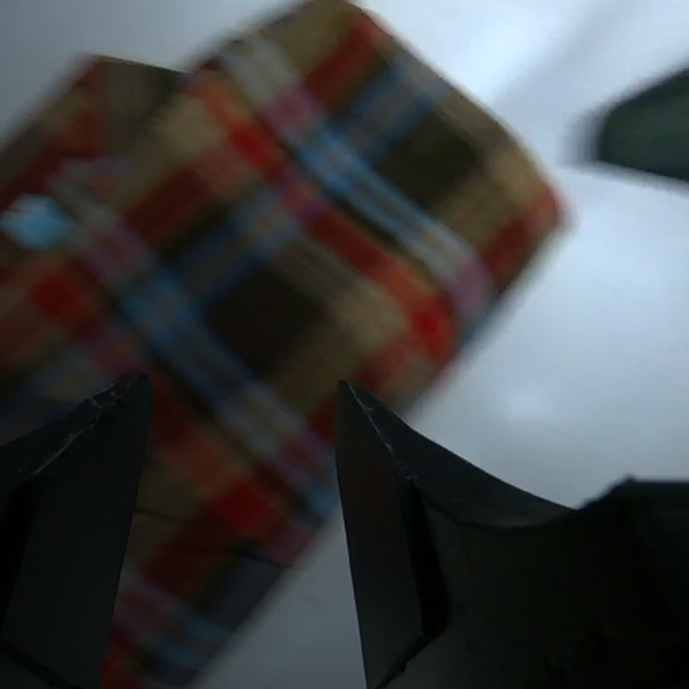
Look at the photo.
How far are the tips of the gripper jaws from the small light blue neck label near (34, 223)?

176 millimetres.

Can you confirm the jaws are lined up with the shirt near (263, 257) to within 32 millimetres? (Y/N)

N.

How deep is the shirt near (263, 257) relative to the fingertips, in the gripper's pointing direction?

114 millimetres.

